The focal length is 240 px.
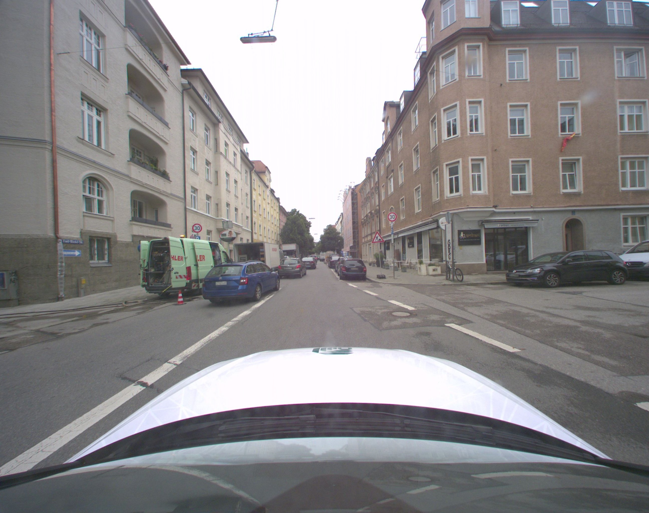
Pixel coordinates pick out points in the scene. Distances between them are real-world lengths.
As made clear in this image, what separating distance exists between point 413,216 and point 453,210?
6585 millimetres

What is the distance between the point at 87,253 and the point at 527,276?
1992 cm

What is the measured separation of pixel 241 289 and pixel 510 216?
51.2 feet

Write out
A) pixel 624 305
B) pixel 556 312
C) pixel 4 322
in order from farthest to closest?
pixel 4 322, pixel 624 305, pixel 556 312

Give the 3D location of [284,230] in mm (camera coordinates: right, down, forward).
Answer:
(-11315, -6166, 61255)

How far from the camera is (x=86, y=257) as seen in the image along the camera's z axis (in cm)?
1176

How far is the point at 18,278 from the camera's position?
9.74 m

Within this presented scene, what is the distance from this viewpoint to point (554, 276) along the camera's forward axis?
9.64m

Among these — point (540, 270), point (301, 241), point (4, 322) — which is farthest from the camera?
point (301, 241)

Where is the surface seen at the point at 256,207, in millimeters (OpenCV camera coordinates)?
(-12896, -8357, 43035)

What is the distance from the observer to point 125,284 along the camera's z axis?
14.1 m

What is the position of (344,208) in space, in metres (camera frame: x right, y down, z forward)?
(4.18, -12.55, 65.77)

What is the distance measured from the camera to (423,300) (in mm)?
7890

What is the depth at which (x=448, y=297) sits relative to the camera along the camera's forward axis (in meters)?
8.20

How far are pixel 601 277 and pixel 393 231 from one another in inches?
692

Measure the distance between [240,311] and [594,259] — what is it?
13494mm

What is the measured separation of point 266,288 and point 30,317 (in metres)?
7.37

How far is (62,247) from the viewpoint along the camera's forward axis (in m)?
10.6

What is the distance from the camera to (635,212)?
576 inches

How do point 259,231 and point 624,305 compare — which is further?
point 259,231

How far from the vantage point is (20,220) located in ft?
32.7

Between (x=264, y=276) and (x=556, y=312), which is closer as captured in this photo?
(x=556, y=312)
